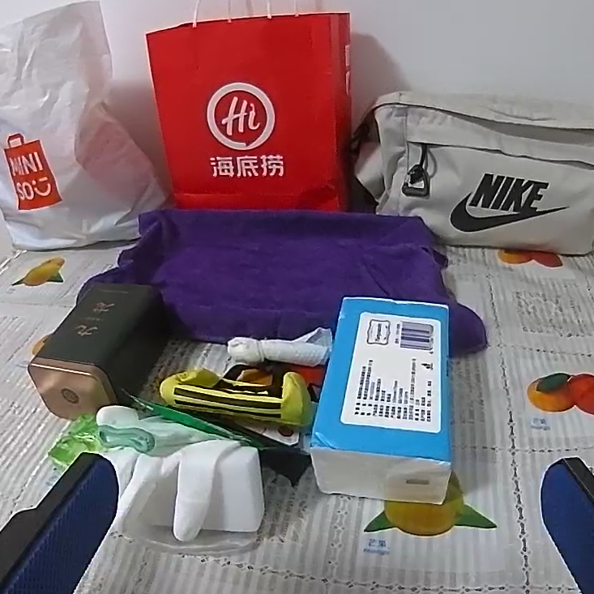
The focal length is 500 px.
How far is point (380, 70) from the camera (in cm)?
62.6
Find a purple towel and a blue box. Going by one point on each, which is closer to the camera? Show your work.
Purple towel: at (259, 274), depth ≈ 55.8 cm
Blue box: at (381, 431), depth ≈ 30.8 cm
Compare the depths: 30.8 < 55.8
Closer: blue box
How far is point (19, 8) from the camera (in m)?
0.578
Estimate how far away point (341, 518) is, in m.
0.318
